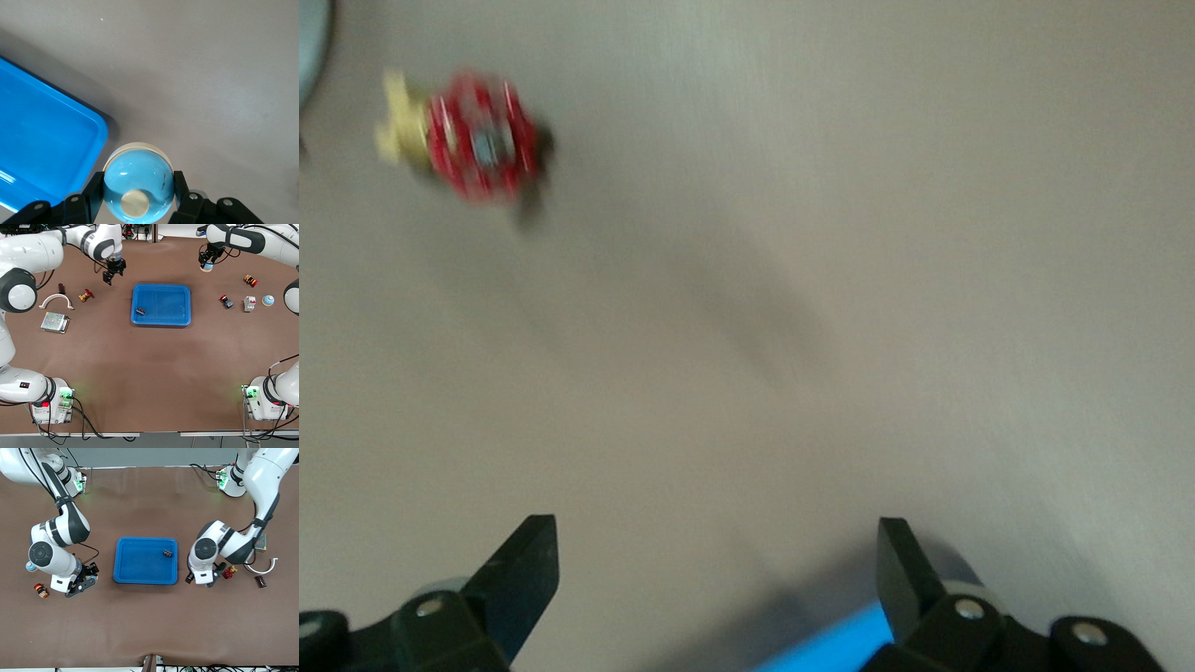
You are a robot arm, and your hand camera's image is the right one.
Along its own axes, the gripper should go toward the tray near 846,650 by 5.1 centimeters to the right and 7.7 centimeters down.
Along its own axes, the gripper should go toward the valve near 474,121 by 10.6 centimeters to the left and 14.9 centimeters up.
As far as I can tell, the tray near 846,650 is 23.3 centimeters from the camera.
